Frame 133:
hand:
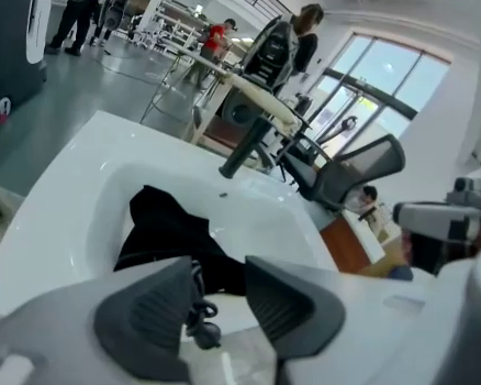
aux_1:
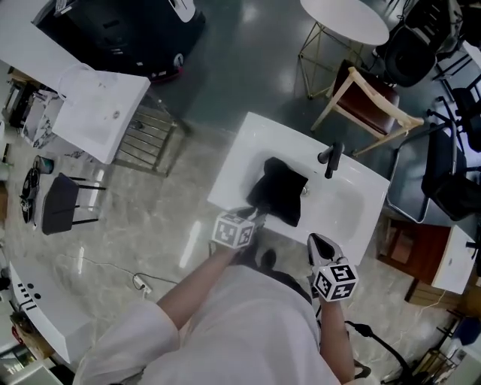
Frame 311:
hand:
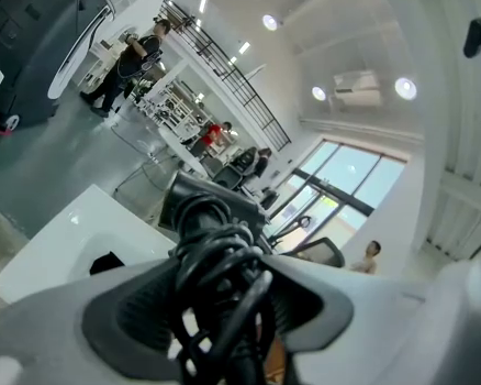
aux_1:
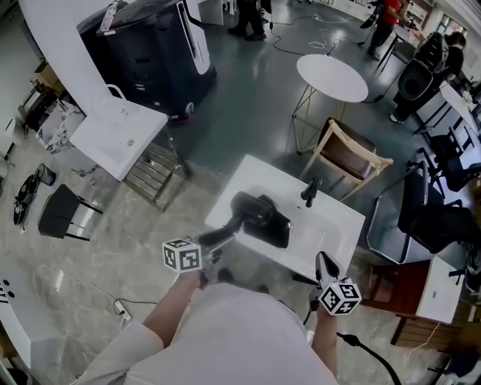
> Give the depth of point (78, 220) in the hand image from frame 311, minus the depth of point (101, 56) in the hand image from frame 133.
-1.14 m
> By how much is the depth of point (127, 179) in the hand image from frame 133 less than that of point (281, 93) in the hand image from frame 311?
5.68 m
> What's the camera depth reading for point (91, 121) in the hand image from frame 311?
1.47 m
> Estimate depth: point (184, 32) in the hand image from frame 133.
3.60 m
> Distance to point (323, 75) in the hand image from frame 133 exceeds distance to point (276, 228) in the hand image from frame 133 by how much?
4.12 m
